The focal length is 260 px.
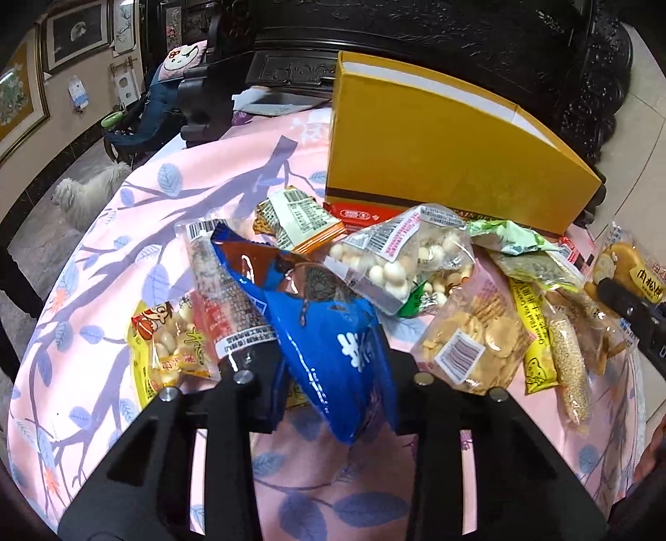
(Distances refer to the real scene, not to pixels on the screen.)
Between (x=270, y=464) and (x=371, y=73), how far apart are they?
44.4 cm

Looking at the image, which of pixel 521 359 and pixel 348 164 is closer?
pixel 521 359

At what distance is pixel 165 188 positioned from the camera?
0.21 metres

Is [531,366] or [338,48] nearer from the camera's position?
[531,366]

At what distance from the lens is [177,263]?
0.17 m

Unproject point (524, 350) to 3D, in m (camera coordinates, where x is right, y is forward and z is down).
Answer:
(0.127, 0.127, 0.057)

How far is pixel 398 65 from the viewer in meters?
0.28

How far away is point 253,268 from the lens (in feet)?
0.34

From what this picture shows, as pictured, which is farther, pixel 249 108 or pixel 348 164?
pixel 249 108

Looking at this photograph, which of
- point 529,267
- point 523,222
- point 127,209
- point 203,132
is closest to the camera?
point 529,267

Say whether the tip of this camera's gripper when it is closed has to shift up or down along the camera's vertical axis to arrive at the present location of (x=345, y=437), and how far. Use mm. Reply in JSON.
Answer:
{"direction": "down", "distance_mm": 26}

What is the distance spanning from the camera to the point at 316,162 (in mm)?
277

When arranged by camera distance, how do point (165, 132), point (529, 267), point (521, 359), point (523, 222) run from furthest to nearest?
1. point (165, 132)
2. point (523, 222)
3. point (529, 267)
4. point (521, 359)

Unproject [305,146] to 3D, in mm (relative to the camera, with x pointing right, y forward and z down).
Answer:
(-34, 291, -146)

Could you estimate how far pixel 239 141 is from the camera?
0.26 meters

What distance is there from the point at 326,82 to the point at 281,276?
0.38 meters

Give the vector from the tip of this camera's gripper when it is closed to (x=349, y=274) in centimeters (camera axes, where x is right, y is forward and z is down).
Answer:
(1.0, 1.2, -2.9)

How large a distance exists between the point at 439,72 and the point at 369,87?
0.32 meters

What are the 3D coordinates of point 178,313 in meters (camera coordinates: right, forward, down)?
(-0.091, 0.129, 0.029)

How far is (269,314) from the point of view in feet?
0.30

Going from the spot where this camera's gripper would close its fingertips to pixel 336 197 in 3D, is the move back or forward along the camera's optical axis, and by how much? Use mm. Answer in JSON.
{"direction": "forward", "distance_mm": 95}

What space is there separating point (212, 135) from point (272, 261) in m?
0.28

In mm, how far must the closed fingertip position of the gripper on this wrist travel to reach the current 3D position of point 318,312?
39

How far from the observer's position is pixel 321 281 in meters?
0.11

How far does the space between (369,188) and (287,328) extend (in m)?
0.16

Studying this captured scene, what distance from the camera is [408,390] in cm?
7.3
